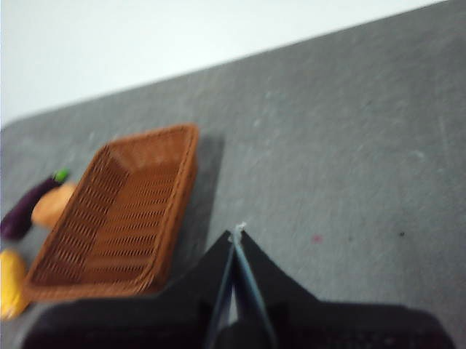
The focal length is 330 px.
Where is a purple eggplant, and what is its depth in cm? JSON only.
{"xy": [15, 225], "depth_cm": 55.8}
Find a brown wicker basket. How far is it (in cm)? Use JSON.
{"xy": [109, 246], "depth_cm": 47.3}
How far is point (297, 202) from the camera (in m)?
0.419
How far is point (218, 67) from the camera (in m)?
0.761
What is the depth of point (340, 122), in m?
0.495
